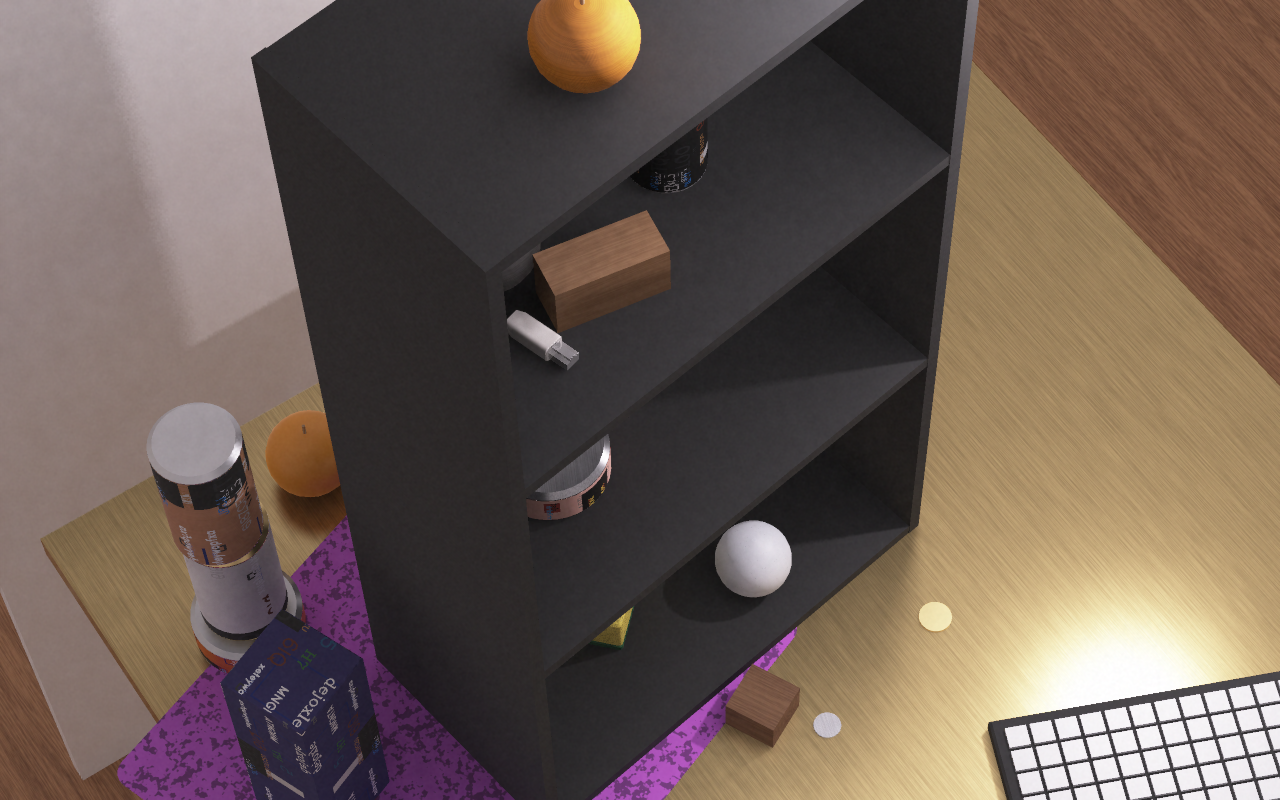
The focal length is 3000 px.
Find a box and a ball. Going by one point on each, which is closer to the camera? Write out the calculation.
Box: pixel (305, 717), depth: about 203.0 cm
Ball: pixel (753, 558), depth: about 224.2 cm
Comparison: 203.0 < 224.2
Closer to the camera: box
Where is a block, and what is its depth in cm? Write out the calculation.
Pixel: (602, 271)
Edge pixels: (538, 296), (666, 246)
Span in pixels = sqrt((666 - 538)^2 + (296 - 246)^2) = 137 px
True span: about 8.5 cm
Depth = focal length * true span / span in pixels = 3000 * 8.5 / 137 = 186.1 cm
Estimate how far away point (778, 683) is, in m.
2.23
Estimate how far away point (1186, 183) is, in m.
3.52
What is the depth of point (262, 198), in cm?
257.9
